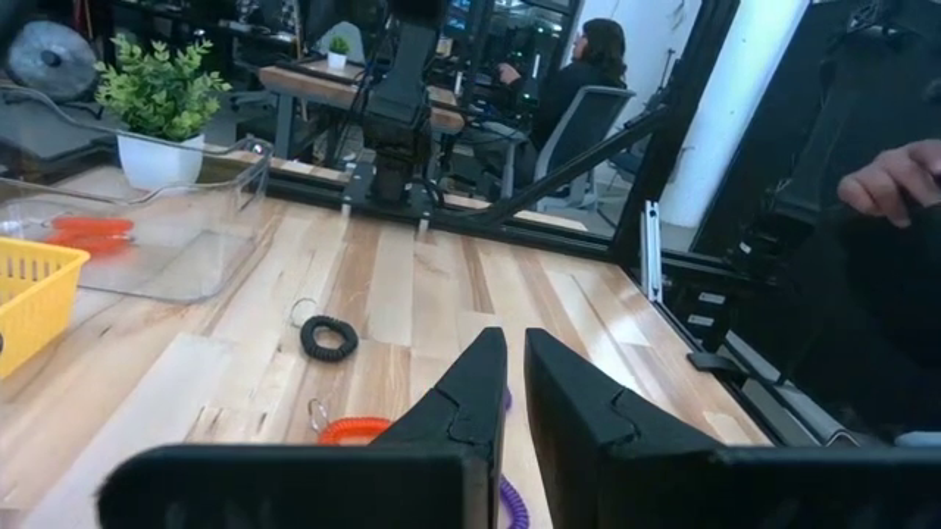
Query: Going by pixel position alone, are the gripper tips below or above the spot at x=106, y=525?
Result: The gripper tips appear above the spot at x=106, y=525 in the image.
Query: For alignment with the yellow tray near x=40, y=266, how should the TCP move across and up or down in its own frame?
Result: You'd move 29.7 centimeters left and 4.9 centimeters down.
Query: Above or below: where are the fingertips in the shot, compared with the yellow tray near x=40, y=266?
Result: The fingertips appear below the yellow tray near x=40, y=266 in the shot.
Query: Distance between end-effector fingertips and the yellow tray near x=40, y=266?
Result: Close to 35.8 centimeters.
